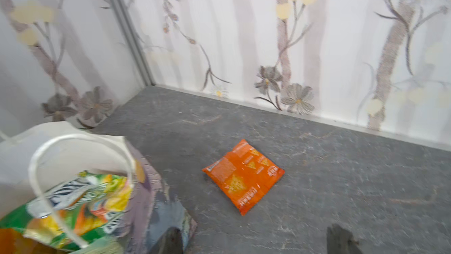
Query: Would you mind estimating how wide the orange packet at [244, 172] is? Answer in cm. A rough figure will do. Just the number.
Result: 12
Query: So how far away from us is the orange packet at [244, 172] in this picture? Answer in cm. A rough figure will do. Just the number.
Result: 52
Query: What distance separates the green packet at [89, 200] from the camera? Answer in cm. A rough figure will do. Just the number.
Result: 28
